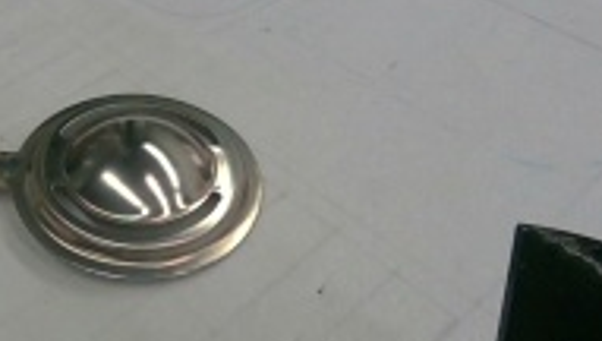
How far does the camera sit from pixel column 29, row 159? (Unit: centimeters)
19.0cm
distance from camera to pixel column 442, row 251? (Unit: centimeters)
19.7cm
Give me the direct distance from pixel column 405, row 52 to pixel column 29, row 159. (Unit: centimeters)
13.7cm
